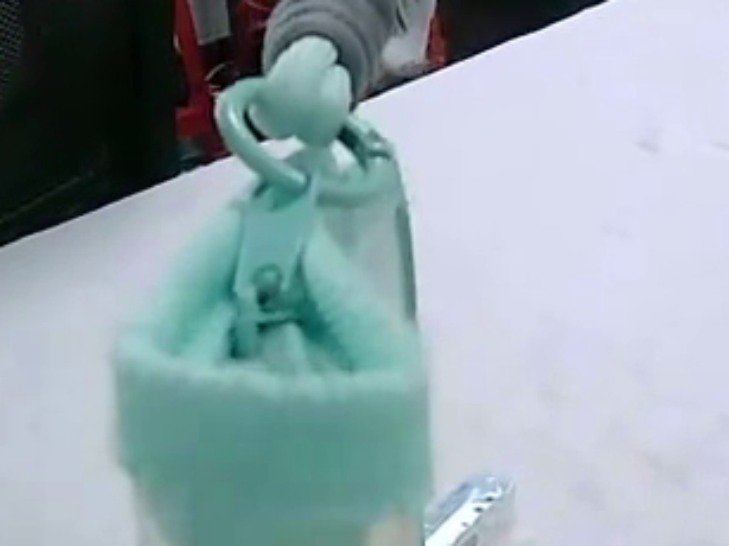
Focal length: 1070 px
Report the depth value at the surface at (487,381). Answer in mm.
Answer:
425 millimetres
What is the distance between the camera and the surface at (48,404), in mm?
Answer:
432 millimetres
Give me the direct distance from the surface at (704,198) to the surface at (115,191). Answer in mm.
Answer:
371 millimetres
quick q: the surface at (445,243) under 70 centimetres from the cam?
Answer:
yes
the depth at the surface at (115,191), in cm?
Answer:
70.7 centimetres
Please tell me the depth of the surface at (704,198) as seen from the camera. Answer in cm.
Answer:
53.5 centimetres
